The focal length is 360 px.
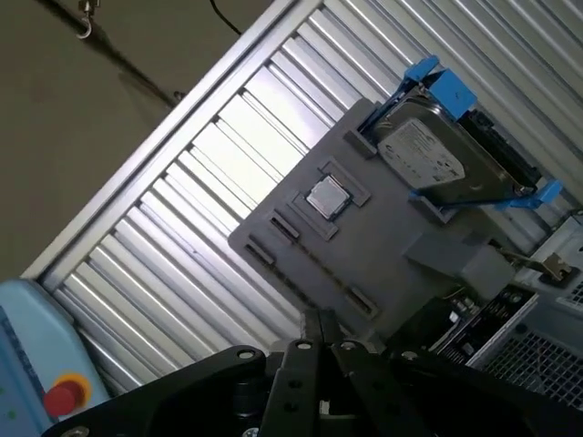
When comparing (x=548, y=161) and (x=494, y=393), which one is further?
(x=548, y=161)

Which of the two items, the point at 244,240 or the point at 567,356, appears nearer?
the point at 567,356

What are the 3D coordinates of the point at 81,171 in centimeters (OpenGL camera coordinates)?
(-64.8, 15.8, -109.9)

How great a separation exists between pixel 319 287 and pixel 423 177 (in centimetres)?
14.7

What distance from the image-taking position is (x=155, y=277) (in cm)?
37.7

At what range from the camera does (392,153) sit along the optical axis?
325 mm

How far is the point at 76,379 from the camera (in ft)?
1.14

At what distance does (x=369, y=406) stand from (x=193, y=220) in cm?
32.2

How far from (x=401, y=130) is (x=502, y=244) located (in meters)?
0.20

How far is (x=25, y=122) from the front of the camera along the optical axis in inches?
42.75

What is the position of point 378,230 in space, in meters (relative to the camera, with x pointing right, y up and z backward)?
(0.088, -0.008, -0.369)

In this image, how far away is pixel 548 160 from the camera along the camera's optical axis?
37.6 cm

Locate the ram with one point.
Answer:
(475, 321)

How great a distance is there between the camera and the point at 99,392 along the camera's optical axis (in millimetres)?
351

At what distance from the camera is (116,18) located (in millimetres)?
1081

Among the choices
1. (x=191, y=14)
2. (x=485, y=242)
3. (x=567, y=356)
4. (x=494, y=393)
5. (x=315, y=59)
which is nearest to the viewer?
(x=494, y=393)

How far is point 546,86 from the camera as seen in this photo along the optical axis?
1.221 feet
